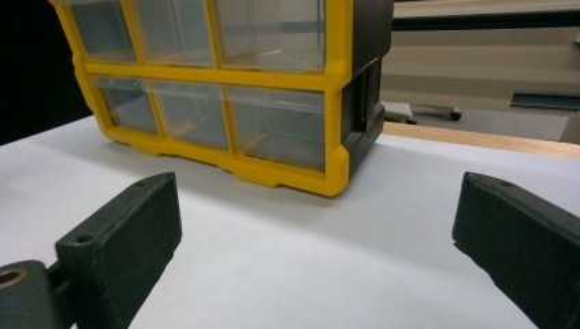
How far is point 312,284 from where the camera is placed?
0.675 feet

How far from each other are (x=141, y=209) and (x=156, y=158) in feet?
1.179

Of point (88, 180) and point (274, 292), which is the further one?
point (88, 180)

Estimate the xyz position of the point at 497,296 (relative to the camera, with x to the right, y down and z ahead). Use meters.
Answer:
(0.131, 0.084, 0.186)

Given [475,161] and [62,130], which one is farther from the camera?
[62,130]

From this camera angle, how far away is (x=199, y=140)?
36.7 centimetres

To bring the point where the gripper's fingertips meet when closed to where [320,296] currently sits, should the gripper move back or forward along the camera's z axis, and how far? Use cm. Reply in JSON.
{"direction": "forward", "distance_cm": 8.4}

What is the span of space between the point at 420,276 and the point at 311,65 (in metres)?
0.178

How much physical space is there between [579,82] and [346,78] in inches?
52.66

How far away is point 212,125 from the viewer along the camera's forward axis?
0.342 m

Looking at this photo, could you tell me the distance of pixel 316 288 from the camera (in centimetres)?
20.3

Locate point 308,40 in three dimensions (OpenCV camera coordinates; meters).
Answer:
(0.015, -0.098, 0.235)

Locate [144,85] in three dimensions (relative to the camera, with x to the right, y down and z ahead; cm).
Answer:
(-17.4, -9.4, 35.5)

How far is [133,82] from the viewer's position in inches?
14.27

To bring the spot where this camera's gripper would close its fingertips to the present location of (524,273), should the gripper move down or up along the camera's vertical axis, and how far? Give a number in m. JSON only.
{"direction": "down", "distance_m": 0.020}

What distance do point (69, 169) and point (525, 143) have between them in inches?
24.46

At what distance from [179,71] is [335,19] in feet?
0.601

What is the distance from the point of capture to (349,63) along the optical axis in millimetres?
226

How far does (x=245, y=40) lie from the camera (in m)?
0.266

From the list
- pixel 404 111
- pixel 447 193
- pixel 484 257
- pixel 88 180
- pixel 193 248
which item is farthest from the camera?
pixel 404 111

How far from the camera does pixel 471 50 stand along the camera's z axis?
118.6cm

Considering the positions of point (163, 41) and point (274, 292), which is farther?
point (163, 41)

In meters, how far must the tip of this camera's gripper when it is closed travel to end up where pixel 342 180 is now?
0.166

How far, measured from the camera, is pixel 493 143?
1.353 feet

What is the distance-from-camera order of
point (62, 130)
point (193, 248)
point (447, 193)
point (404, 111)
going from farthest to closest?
point (404, 111)
point (62, 130)
point (447, 193)
point (193, 248)

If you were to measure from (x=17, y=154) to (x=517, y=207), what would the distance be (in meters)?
0.605

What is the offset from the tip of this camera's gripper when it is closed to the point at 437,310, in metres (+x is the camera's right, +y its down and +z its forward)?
(0.082, 0.083, 0.069)
